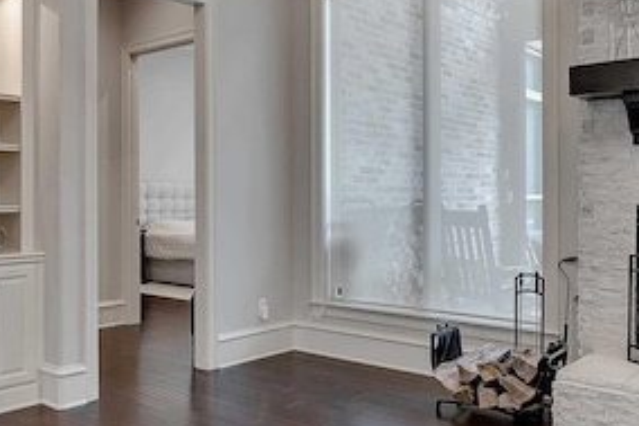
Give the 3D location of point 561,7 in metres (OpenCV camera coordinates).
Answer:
(1.32, -1.15, 4.16)

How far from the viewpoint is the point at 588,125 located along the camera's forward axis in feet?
12.7

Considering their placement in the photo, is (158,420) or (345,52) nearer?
(158,420)

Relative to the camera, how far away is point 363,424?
3599 millimetres

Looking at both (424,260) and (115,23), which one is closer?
(424,260)

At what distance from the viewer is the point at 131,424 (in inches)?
137

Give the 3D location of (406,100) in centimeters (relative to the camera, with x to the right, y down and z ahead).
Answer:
(57, -77, 493)

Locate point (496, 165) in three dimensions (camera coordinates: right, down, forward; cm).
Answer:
(105, -29, 452)

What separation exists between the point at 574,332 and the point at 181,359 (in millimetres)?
2533

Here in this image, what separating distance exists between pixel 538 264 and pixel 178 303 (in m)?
4.22

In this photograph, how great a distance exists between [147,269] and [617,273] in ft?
17.5

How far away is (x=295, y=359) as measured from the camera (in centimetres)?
499

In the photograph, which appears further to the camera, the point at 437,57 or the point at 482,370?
the point at 437,57

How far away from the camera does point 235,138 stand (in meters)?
4.81

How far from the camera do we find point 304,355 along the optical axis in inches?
203

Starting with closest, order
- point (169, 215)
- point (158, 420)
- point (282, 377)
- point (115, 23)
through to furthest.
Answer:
point (158, 420) < point (282, 377) < point (115, 23) < point (169, 215)

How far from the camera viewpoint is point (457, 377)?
3809 mm

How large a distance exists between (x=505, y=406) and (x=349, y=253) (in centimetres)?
174

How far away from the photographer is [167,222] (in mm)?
7902

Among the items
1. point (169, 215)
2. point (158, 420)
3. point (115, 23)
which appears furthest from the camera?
point (169, 215)

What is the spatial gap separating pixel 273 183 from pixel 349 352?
4.28 feet

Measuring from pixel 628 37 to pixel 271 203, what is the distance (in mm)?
2466

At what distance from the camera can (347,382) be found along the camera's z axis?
4.41 meters
